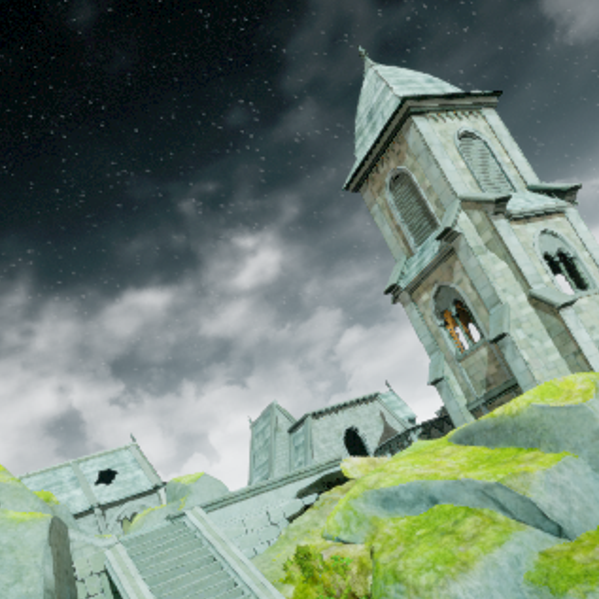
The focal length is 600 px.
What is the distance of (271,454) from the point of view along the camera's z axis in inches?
1697

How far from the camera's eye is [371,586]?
46.2 feet

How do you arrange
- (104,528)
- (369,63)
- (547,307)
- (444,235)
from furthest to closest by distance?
(104,528)
(369,63)
(444,235)
(547,307)

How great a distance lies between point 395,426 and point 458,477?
29339 millimetres

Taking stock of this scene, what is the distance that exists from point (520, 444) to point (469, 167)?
46.9 ft

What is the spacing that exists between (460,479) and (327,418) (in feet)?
89.9

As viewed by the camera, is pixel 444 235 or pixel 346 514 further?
pixel 444 235

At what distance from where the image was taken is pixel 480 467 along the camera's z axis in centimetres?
1667

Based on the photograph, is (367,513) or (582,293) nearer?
(367,513)

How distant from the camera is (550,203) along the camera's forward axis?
27.0 metres

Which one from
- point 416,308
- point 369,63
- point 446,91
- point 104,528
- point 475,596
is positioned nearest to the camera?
point 475,596

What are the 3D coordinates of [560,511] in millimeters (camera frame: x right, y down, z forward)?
(6080, 5057, 14281)

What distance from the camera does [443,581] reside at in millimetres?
12813

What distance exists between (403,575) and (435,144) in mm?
19520

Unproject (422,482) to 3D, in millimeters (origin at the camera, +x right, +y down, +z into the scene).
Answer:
(3289, 5041, 16199)

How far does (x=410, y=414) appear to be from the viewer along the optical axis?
46364mm

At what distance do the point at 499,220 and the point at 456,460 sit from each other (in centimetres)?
1132

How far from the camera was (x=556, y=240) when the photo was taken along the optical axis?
26.4m

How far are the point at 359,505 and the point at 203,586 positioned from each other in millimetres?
5012

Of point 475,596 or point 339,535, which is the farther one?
point 339,535

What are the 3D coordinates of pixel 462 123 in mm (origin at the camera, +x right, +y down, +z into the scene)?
(7085, -7534, 29383)

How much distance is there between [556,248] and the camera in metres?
26.1

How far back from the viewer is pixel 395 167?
29.5 metres
